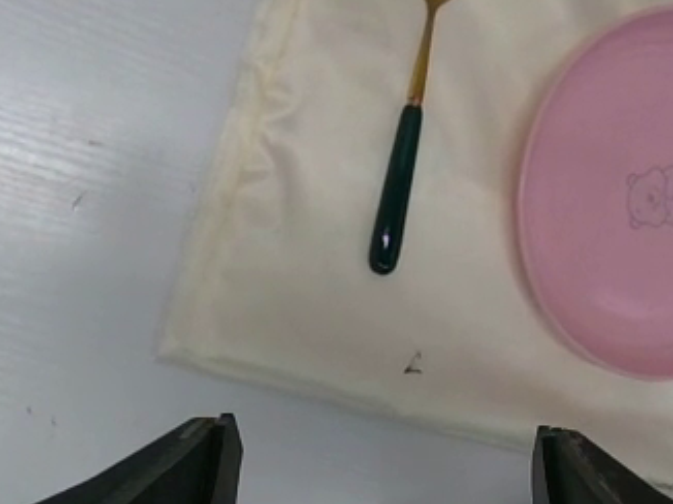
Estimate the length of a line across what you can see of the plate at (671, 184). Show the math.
Physical size ≈ 20.1 cm
Edge pixels: (670, 9), (670, 376)
Apparent size = 376 − 9 = 367 px
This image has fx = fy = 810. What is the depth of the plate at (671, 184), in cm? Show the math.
Depth = focal length × physical size ÷ apparent size = 810 × 20.1 ÷ 367 = 44.4 cm
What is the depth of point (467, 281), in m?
0.424
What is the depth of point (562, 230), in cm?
43.7
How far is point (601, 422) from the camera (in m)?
0.465
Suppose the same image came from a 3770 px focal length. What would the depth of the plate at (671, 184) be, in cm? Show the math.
Depth = focal length × physical size ÷ apparent size = 3770 × 20.1 ÷ 367 = 206.5 cm
